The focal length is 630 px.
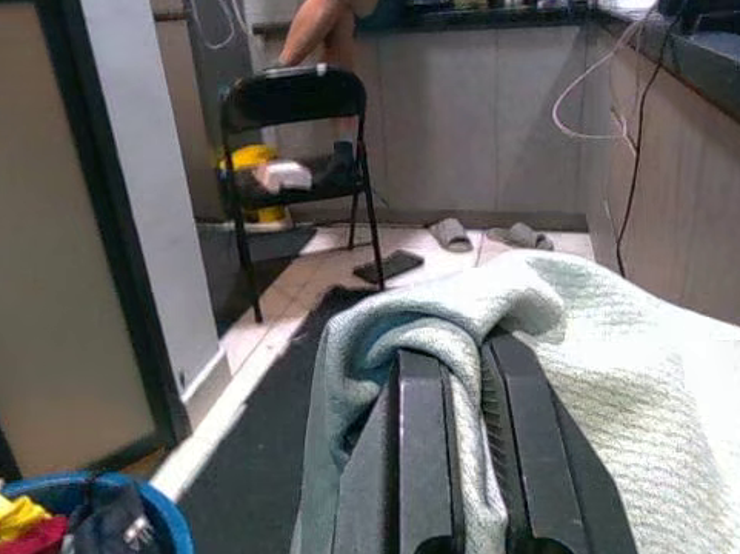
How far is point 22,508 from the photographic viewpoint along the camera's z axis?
2.035 feet

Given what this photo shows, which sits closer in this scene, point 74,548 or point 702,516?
point 702,516

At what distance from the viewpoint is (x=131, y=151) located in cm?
127.4

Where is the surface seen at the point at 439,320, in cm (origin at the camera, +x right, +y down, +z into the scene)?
(1.1, 0.7, 9.8)

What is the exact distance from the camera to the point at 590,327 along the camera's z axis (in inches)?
4.62

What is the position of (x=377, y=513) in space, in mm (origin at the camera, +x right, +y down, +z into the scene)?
(1, 27, 72)

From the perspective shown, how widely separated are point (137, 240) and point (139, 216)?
52 mm

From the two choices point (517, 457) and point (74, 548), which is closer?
point (517, 457)

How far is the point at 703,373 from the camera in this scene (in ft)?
0.402

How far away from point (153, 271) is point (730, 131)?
3.661 feet

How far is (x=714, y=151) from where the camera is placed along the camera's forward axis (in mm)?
774

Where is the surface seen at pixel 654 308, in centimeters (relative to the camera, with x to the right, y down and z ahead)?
(5.8, 0.6, 12.6)

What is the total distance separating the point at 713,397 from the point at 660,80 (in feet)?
3.657

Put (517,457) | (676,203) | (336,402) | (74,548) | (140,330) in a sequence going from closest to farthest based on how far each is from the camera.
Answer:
(517,457) < (336,402) < (74,548) < (676,203) < (140,330)

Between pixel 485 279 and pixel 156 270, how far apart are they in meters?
1.358

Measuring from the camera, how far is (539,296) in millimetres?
107

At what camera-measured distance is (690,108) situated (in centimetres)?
88.4

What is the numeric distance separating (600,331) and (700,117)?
858mm

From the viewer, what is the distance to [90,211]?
1226mm

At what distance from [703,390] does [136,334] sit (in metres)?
1.372

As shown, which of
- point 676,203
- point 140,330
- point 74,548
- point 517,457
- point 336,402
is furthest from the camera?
point 140,330

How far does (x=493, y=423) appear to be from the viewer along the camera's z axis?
0.279ft

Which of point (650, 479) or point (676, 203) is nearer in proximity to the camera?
point (650, 479)
